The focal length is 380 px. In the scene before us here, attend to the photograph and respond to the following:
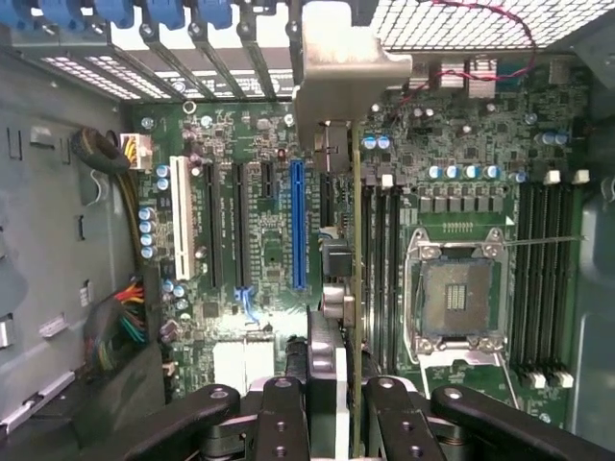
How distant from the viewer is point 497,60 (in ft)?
0.78

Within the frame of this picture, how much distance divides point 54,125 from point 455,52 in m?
0.23

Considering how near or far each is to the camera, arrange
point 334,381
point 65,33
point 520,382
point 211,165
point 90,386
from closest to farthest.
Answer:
point 334,381 < point 65,33 < point 90,386 < point 211,165 < point 520,382

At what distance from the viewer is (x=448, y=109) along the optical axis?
0.26 metres

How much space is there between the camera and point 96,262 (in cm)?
23.1

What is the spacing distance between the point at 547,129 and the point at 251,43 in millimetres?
221

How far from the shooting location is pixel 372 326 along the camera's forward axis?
0.924 feet

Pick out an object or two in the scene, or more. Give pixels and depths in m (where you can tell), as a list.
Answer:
- gpu (341, 87)
- motherboard (260, 191): 0.271 m

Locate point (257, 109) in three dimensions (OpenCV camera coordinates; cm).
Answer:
(-3.5, -8.8, 26.5)

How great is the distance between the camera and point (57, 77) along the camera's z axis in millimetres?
195

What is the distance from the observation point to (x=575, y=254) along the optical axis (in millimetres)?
277

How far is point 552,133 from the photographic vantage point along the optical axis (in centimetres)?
26.0

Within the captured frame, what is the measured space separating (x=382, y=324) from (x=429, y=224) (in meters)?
0.08

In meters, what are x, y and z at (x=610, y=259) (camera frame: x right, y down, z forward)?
(0.204, 0.017, 0.251)

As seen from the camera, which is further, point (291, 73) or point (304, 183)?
point (304, 183)

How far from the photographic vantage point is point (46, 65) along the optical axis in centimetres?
17.6

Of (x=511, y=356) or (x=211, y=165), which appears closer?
(x=211, y=165)

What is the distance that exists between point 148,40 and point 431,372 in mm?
279
